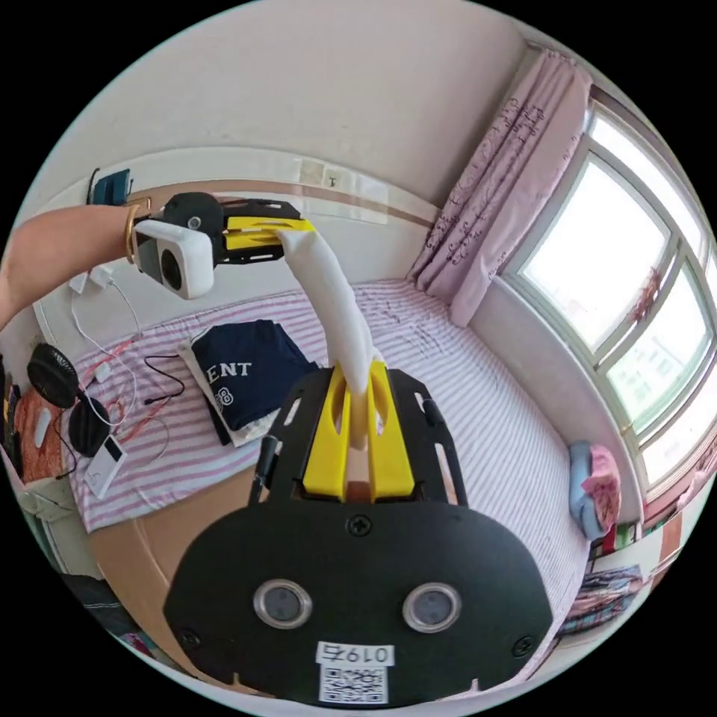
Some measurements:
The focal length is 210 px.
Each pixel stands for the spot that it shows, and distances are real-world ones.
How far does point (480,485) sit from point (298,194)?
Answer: Roughly 147.8 centimeters in a straight line.
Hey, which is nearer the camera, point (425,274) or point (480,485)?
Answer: Should be point (480,485).
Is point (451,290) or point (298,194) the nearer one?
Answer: Point (298,194) is closer to the camera.
